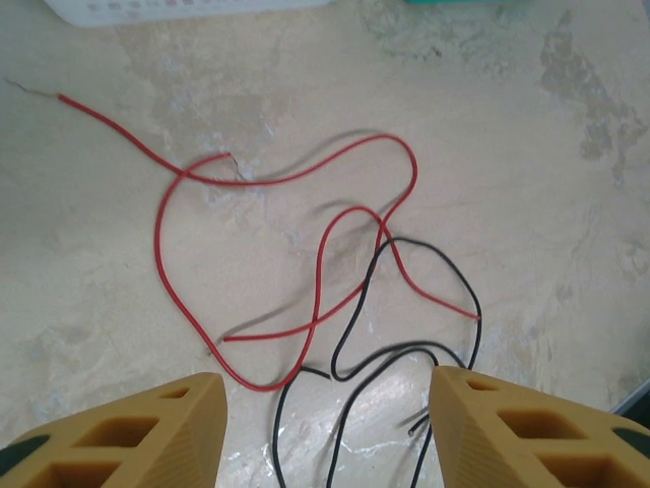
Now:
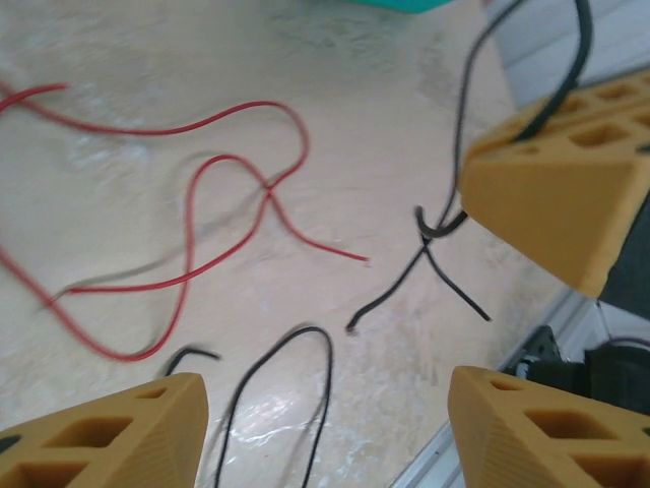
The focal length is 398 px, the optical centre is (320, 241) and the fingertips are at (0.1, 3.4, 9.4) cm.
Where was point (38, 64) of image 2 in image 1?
[178, 123]
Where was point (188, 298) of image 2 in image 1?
[312, 340]
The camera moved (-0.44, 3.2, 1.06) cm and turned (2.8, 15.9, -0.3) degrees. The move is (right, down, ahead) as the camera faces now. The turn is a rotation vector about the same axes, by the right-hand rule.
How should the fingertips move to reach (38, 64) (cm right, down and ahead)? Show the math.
Same point in image 1: (178, 123)
Lens distortion: small
With the camera's turn undone = (178, 123) rotated by (-2.8, -15.9, 0.3) degrees = (40, 126)
Shift in y = 126 - 64 = 62 px
Pixels from centre = 126 - 241 = -115 px
Depth = (focal length × move down - pixels from centre × move ahead) / shift = (398 × 3.2 - (-115) × 1.06) / 62 = (1273.6 - (-121.9)) / 62 = 1395.5 / 62 = 22.5 cm
Right of the camera ≈ -16.3 cm
Down from the camera ≈ -10.1 cm
Offset = (right, down, depth) - fingertips = (-16.3, -10.1, 22.5) - (0.1, 3.4, 9.4) = (-16.4, -13.5, 13.1) cm
Would the fingertips close on that exact spot? no
